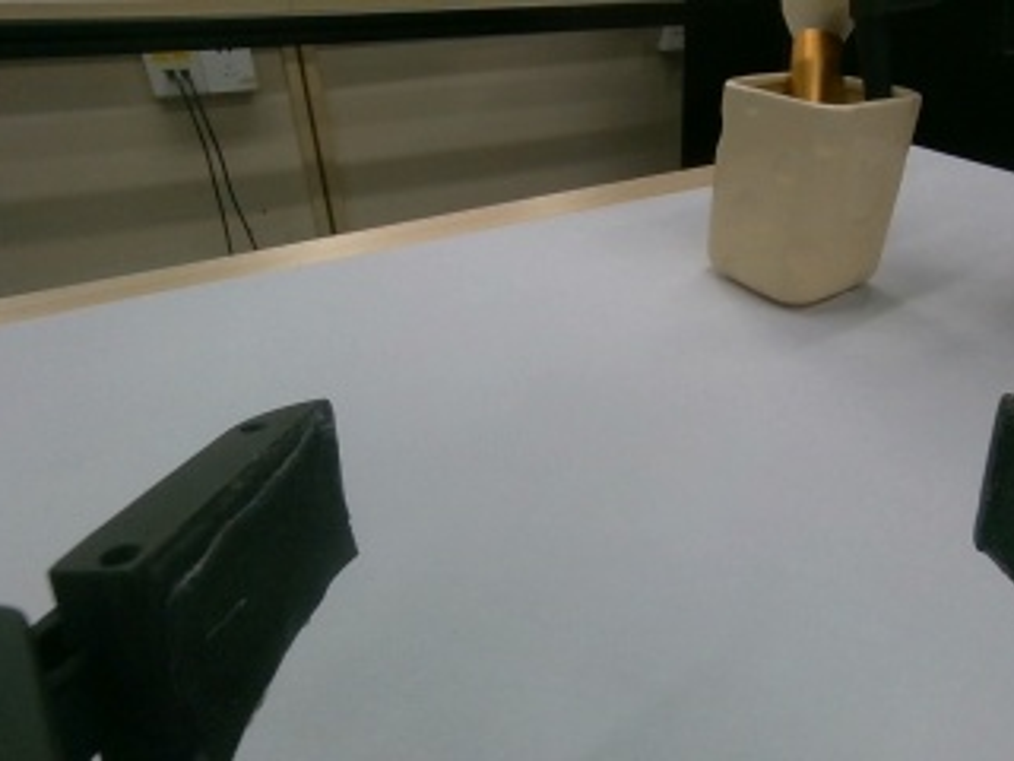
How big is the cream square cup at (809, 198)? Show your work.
Actual size ≈ 10.0 cm
Edges: (797, 301), (821, 106)
Apparent size = √((821 − 797)² + (301 − 106)²) = 196 px
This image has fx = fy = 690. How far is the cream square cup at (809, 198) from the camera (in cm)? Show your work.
Depth = focal length × actual size ÷ apparent size = 690 × 10.0 ÷ 196 = 35.2 cm
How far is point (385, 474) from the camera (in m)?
0.261
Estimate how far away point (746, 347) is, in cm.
34.7
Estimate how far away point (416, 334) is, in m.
0.350
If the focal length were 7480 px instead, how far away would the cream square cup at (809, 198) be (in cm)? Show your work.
Depth = focal length × actual size ÷ apparent size = 7480 × 10.0 ÷ 196 = 381.6 cm
